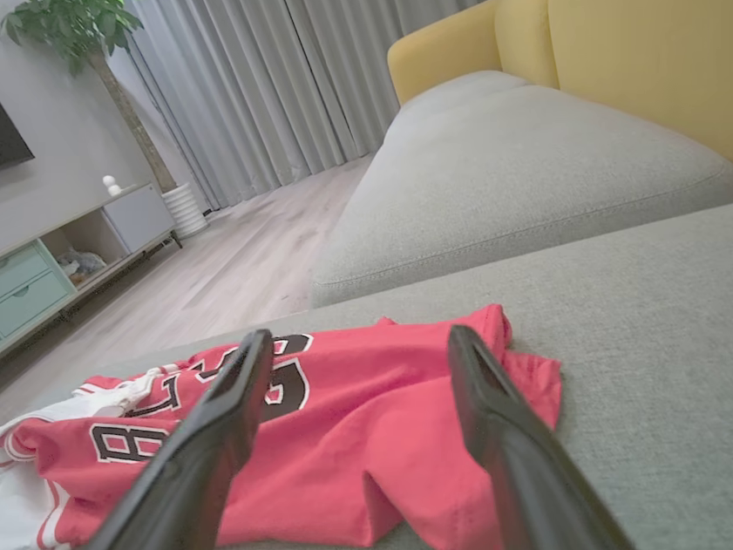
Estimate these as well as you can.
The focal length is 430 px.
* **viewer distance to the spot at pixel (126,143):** 324.1 centimeters
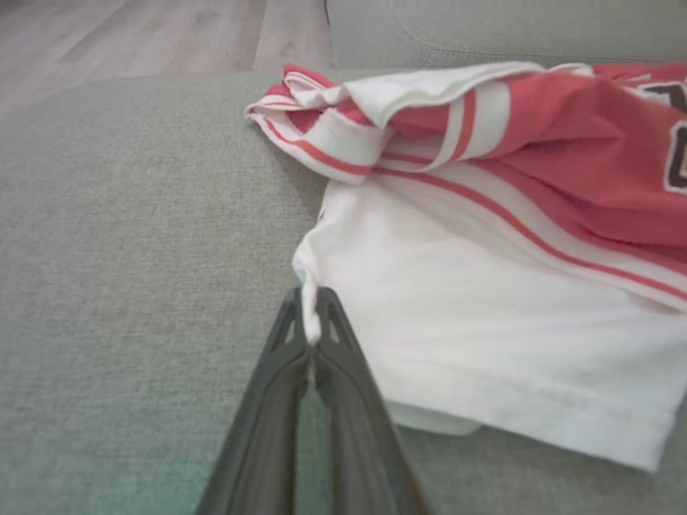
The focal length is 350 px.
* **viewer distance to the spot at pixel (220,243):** 13.7 centimeters
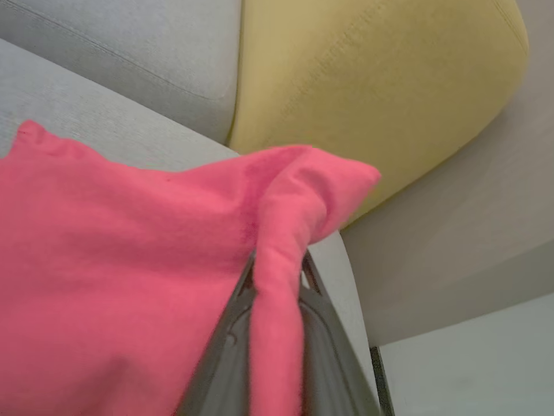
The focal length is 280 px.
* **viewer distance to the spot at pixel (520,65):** 39.8 centimeters
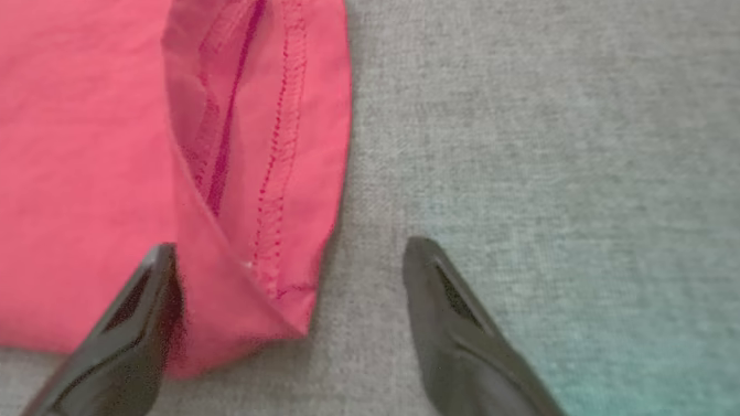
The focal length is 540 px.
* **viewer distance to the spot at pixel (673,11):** 13.9 centimeters
